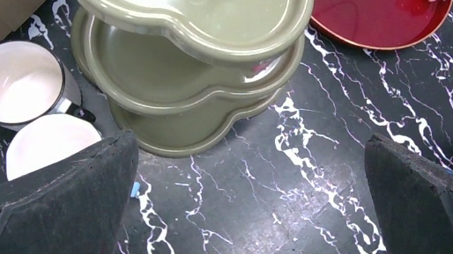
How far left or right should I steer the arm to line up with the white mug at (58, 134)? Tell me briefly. It's 18 centimeters left.
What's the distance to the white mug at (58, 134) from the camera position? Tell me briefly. About 35 centimeters from the camera.
